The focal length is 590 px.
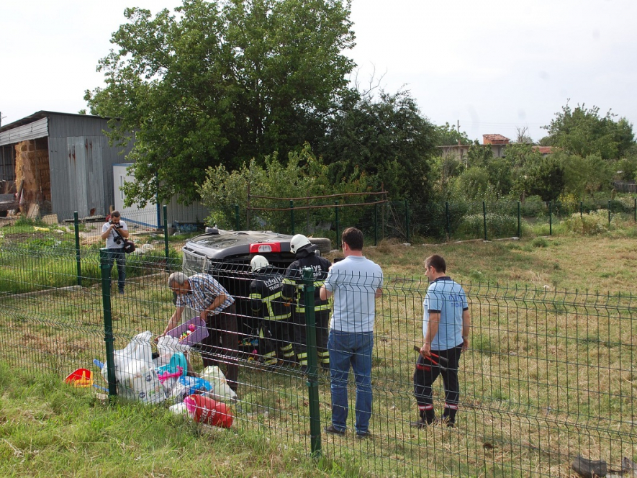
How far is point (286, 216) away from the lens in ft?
48.4

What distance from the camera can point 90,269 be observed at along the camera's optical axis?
9596 mm

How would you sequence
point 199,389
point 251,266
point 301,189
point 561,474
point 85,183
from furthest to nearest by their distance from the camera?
point 85,183 > point 301,189 > point 251,266 > point 199,389 > point 561,474

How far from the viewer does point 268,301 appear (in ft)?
17.3

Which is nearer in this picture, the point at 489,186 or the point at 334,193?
the point at 334,193

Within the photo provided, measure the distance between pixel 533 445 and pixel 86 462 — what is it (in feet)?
10.5

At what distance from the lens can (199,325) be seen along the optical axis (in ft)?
16.5

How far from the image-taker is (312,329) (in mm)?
3865

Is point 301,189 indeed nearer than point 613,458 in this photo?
No

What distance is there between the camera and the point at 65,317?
738cm

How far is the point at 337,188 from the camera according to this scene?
1737 centimetres

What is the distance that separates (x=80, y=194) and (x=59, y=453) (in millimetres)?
27046

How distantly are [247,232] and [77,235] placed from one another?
5.71 m

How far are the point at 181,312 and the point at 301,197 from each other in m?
9.76

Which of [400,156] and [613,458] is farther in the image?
[400,156]

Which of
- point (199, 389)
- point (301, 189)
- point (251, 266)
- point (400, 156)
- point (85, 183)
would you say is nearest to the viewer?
point (199, 389)

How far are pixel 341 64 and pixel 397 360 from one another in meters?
18.3

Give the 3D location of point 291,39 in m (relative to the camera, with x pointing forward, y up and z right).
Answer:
(22.05, 7.43, -1.00)

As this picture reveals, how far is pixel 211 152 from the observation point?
846 inches

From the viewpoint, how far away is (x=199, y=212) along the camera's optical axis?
1012 inches

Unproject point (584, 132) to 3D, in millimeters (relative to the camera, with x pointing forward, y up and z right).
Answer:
(54535, 9796, 24397)

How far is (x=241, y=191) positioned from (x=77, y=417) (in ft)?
33.0

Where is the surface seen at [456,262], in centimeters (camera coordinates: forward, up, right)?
(1508, -59, 351)
